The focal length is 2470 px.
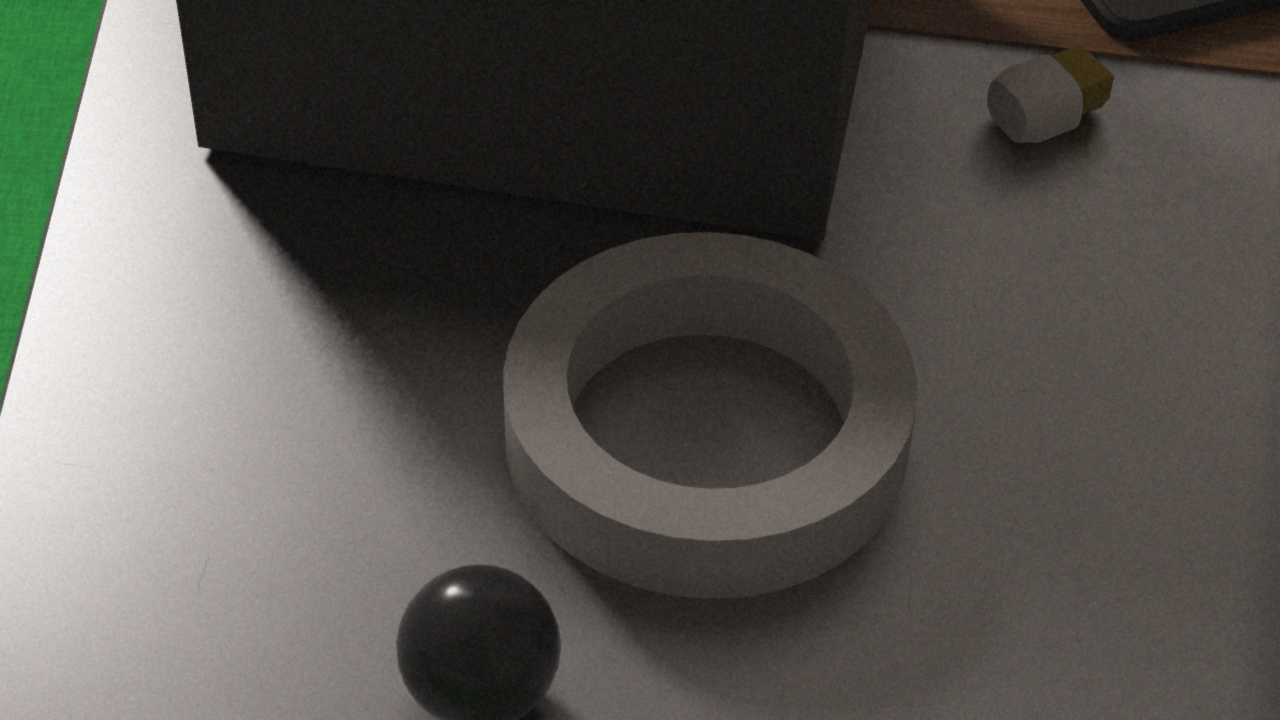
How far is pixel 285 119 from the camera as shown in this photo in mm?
726

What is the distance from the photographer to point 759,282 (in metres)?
0.678

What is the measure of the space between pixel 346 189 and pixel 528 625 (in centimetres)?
19.7

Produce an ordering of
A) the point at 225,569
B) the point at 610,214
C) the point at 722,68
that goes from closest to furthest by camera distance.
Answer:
the point at 225,569
the point at 722,68
the point at 610,214

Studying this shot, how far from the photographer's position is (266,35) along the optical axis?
70.3cm

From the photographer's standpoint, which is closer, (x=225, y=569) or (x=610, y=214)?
(x=225, y=569)

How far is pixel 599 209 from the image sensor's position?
0.731m

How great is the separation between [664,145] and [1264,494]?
19.2 cm

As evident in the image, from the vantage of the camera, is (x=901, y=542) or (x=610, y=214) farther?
(x=610, y=214)

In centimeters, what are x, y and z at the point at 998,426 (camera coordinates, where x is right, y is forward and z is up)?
(9.8, 67.6, -1.8)

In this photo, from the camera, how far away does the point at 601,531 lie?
62.7cm

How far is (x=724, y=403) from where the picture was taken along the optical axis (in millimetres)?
680

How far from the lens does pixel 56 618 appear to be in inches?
24.66

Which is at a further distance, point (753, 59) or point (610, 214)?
point (610, 214)

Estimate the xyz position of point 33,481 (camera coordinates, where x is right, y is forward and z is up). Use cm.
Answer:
(-16.1, 65.6, -3.2)

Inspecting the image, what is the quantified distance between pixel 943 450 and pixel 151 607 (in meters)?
0.214

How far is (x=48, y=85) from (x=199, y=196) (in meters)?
1.076

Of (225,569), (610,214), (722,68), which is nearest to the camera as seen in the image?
(225,569)

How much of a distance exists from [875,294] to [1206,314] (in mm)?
95

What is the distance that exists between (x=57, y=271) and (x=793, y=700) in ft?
0.824

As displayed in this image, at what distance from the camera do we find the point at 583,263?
2.237 ft

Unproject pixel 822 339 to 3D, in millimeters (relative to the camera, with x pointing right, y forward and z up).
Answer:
(50, 674, 6)

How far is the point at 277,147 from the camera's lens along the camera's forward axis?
0.735 metres
